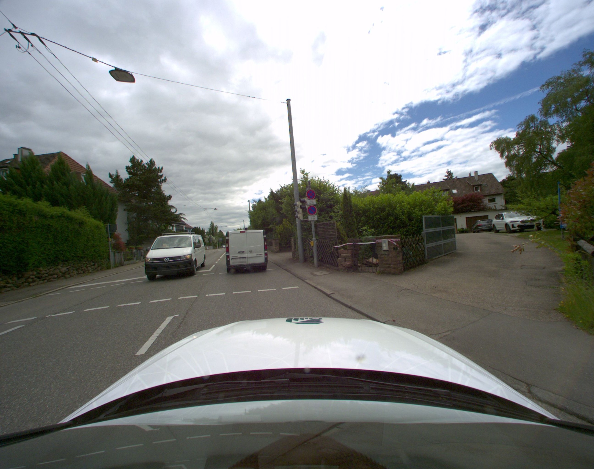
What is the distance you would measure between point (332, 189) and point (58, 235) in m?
14.6

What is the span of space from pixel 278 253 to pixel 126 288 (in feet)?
39.0

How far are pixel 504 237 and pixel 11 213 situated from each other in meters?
25.2

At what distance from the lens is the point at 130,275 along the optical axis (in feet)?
38.5

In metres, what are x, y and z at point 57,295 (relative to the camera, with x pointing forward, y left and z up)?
(8.19, 8.97, -2.28)

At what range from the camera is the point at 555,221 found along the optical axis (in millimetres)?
4690

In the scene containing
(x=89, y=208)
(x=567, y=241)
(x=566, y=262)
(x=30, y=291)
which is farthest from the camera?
(x=89, y=208)

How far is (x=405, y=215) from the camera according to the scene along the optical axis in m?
10.1

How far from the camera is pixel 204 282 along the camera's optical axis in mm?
7934

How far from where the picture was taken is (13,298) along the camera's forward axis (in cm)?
816

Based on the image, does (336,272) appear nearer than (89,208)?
Yes

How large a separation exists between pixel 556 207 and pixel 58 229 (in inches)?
746

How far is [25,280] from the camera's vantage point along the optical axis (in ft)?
33.0

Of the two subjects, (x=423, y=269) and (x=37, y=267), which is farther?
(x=37, y=267)

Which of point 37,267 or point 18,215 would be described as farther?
point 37,267

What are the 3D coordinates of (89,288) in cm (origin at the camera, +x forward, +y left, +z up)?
(882, 839, -218)

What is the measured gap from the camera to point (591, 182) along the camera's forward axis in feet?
14.1

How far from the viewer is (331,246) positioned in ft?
29.2

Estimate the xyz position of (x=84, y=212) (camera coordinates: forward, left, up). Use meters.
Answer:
(15.02, 14.65, 1.39)

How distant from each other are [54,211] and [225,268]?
8.94m

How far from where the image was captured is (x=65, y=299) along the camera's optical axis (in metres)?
7.09

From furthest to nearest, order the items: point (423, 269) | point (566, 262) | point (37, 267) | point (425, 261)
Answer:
point (37, 267)
point (425, 261)
point (423, 269)
point (566, 262)

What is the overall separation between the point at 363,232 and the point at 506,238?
31.4ft
